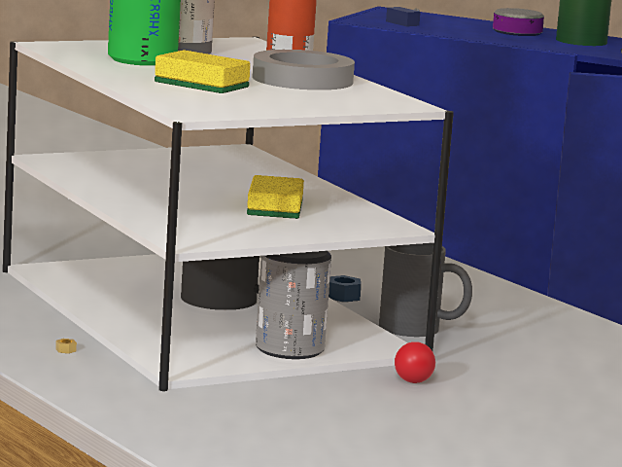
**Question:** What's the distance to pixel <219, 269> from the camera position in m? Answer in JSON.
**Answer:** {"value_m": 2.38}

**Question:** Depth to the nut seen at <344, 288>, please. Report lengths in m. Answer in JSON.
**Answer:** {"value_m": 2.48}

**Question:** Is pixel <128, 169> or pixel <431, 219> the nearer one? Answer in JSON.
**Answer:** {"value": "pixel <128, 169>"}

**Question:** Is the sponge seen at <202, 71> nearer the camera than pixel <364, 68> is? Answer in JSON.
**Answer:** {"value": true}

**Question:** Is pixel <34, 194> farther from the camera than pixel <147, 36>, or is it the other way around? Answer in JSON.
**Answer:** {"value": "pixel <34, 194>"}

**Question:** camera to the can seen at <293, 305> distance pls
Report lengths in m. Answer in JSON.
**Answer:** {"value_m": 2.22}

**Question:** Is pixel <130, 245> nearer than 1 meter to the camera or not? Answer in JSON.
**Answer:** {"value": false}

